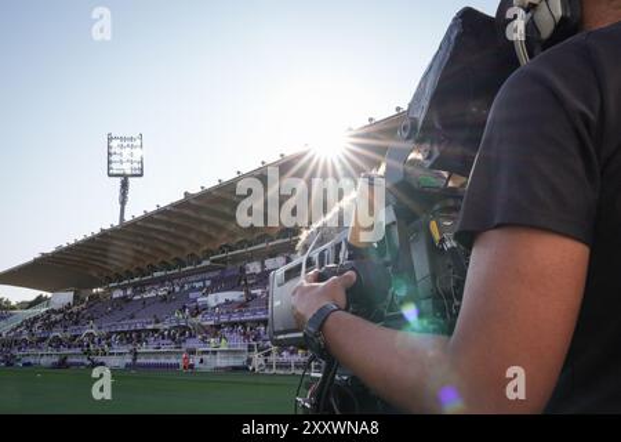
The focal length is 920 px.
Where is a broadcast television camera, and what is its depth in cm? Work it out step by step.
Location: (413, 213)
Edge pixels: (322, 412), (493, 20)
Size in the image = √((493 - 322)² + (412 - 20)²) = 428 px
True size ≈ 64.2 cm
Distance = focal length × true size / size in the image = 920 × 64.2 / 428 = 138.0 cm
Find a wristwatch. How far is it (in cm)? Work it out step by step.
Location: (316, 330)
Edge pixels: (313, 352), (326, 304)
Size in the image = √((326 - 313)² + (352 - 304)²) = 50 px
True size ≈ 6.3 cm
Distance = focal length × true size / size in the image = 920 × 6.3 / 50 = 115.9 cm
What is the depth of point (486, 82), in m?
1.341
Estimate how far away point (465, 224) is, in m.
0.967
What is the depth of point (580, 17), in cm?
110.1
